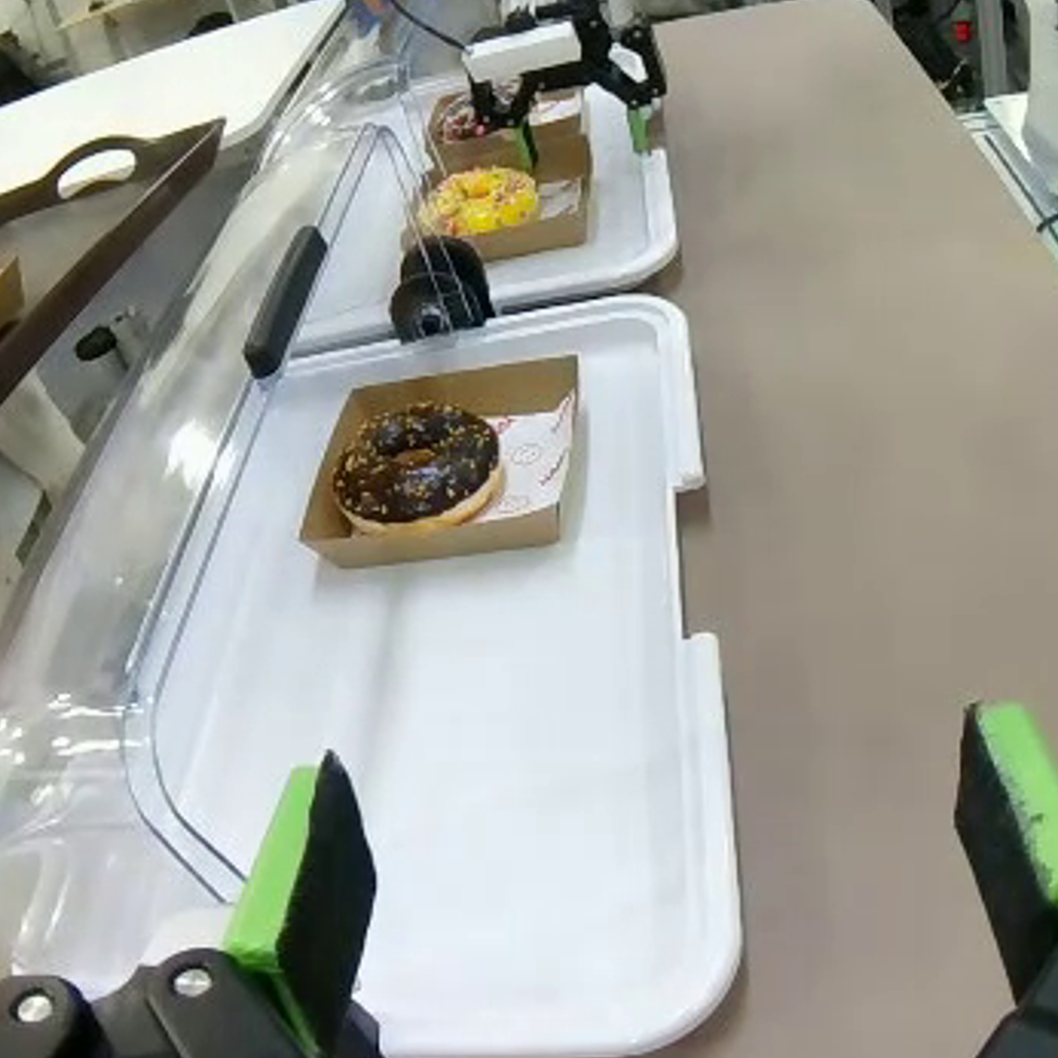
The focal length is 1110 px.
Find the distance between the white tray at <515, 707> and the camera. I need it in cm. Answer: 48.3 cm
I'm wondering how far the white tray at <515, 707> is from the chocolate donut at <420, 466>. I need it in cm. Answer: 15.8 cm
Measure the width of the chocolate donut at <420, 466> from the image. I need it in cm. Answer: 9.1 cm
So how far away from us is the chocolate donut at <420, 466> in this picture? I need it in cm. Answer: 58.8 cm
